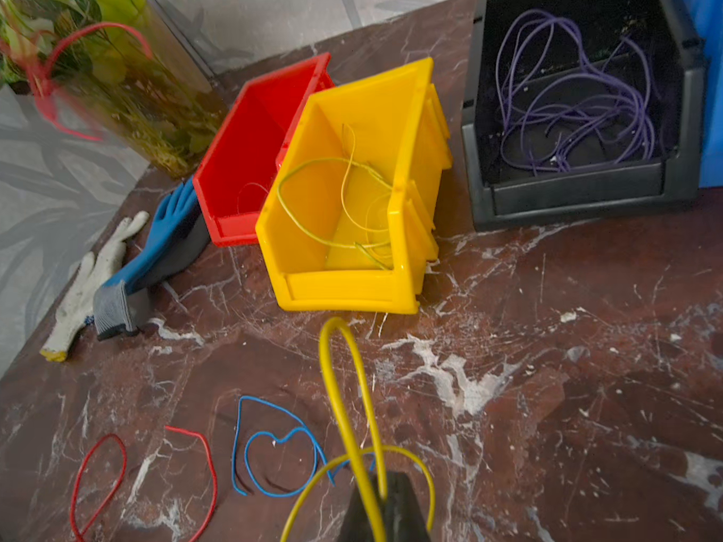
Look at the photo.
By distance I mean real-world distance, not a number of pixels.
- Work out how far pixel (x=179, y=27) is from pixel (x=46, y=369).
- Close to 61.9cm.
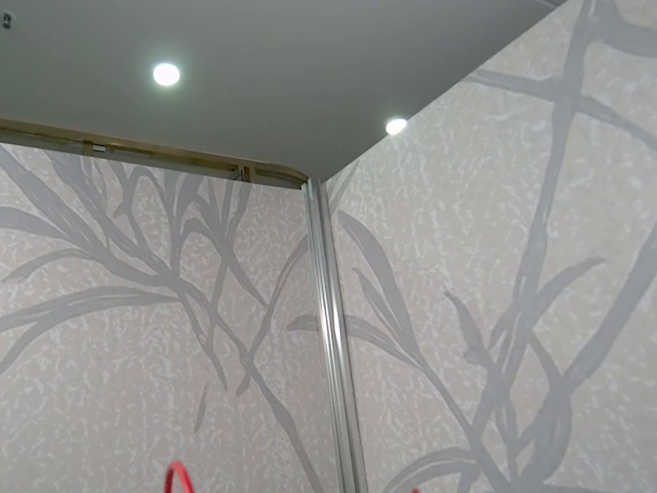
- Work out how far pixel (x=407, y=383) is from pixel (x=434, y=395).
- Close to 4.6cm.
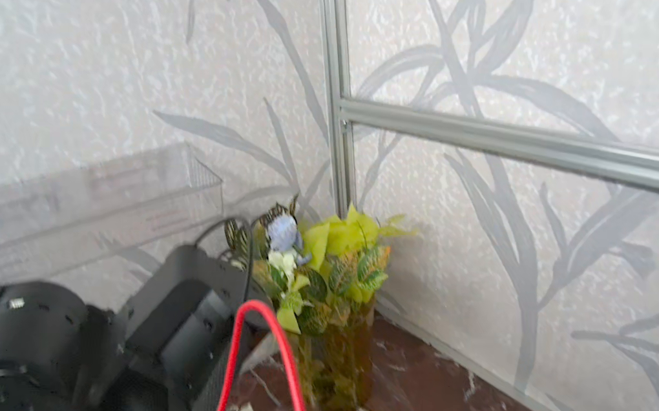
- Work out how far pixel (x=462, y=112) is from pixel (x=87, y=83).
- Close to 52.5cm.
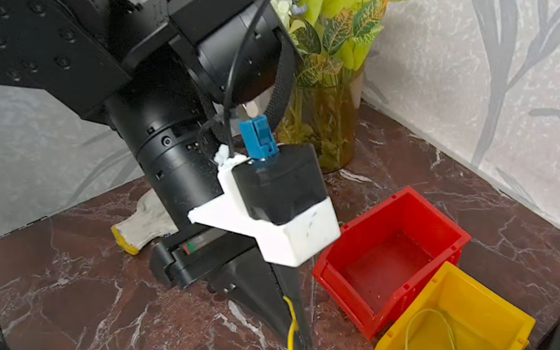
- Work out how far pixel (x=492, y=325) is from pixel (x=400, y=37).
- Close to 55.1cm.
